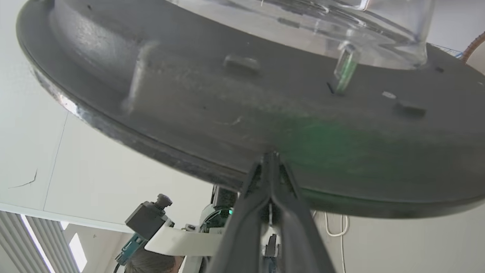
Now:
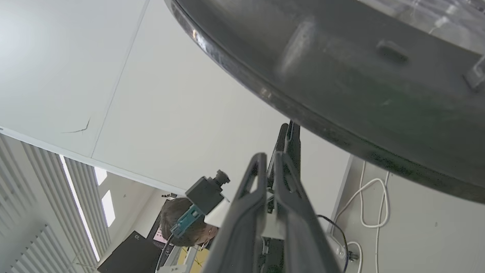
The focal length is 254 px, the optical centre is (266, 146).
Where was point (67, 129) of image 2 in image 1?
[13, 184]
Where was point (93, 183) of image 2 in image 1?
[57, 228]
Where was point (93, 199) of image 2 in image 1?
[59, 245]
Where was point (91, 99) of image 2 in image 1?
[35, 148]
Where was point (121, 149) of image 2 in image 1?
[75, 196]
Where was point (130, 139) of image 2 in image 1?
[84, 185]
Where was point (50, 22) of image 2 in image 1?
out of view
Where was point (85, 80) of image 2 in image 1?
[26, 129]
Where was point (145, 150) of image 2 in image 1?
[101, 193]
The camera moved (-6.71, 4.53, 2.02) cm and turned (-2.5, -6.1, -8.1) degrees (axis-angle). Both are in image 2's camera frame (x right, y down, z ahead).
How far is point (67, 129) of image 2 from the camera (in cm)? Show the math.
Match in image 1: (13, 184)
Lens distortion: too large to triangulate
Depth ≈ 114.6 cm
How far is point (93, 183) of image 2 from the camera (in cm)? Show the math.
Match in image 1: (57, 228)
Lens distortion: too large to triangulate
Depth ≈ 382.6 cm
